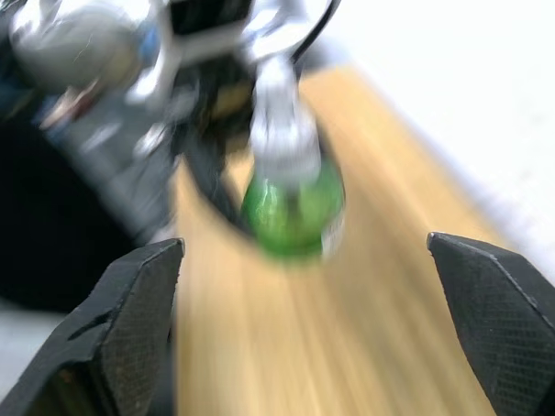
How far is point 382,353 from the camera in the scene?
0.850 feet

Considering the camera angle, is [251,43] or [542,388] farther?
[251,43]

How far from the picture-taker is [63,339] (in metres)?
0.061

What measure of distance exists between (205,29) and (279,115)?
80mm

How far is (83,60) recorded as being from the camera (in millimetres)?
239

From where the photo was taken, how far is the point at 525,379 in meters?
0.064

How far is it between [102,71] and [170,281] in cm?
21.9

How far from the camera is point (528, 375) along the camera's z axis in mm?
63

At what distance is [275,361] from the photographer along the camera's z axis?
0.269 metres

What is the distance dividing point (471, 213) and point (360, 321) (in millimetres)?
152

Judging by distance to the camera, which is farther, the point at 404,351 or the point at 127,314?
the point at 404,351

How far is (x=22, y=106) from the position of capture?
0.276 meters

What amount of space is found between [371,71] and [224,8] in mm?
434

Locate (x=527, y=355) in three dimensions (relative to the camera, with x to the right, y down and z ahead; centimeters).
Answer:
(4.5, 2.7, 6.4)

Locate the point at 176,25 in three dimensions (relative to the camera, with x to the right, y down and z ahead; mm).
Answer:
(-46, -84, 164)

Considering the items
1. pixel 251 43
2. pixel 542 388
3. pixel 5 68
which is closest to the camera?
pixel 542 388

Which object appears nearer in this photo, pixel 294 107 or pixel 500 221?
pixel 294 107

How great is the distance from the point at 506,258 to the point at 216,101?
15.0 cm

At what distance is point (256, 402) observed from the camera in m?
0.252

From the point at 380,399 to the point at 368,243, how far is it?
0.133m

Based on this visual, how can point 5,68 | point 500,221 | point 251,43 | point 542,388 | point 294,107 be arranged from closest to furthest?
1. point 542,388
2. point 294,107
3. point 251,43
4. point 5,68
5. point 500,221

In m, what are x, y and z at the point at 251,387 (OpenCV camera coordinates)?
(-0.019, 0.131, 0.260)

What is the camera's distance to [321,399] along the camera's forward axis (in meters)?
0.245
